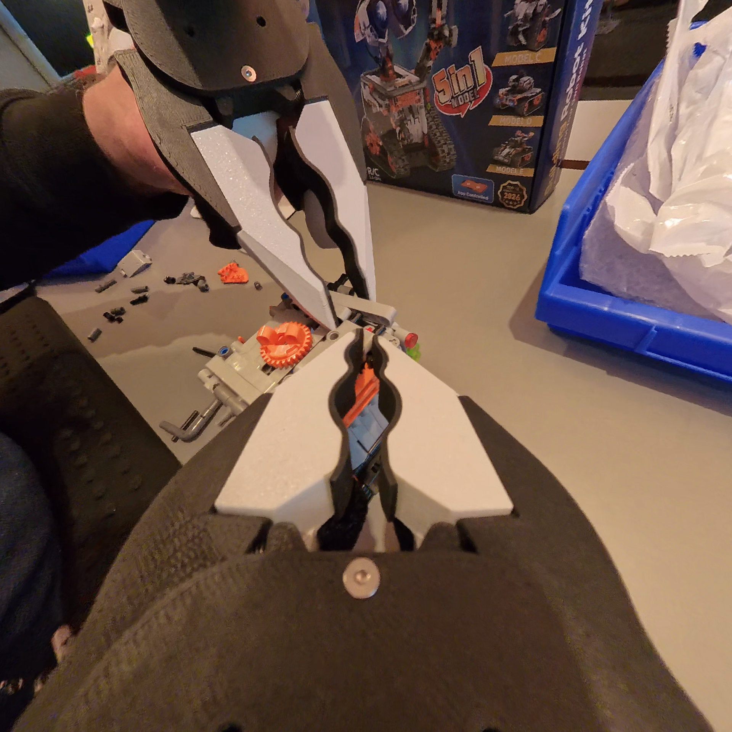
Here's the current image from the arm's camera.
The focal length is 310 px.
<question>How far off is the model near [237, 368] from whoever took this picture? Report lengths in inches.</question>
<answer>6.3in or so.</answer>
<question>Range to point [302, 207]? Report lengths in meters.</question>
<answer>Somewhere near 0.190m.</answer>
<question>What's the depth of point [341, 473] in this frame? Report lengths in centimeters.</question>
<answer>Approximately 7.1cm.</answer>
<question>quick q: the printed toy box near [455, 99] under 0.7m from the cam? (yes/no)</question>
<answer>Yes.</answer>
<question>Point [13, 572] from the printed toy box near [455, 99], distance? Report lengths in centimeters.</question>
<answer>My estimate is 49.0cm.</answer>
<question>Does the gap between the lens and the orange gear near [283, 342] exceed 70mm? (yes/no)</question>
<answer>Yes.</answer>
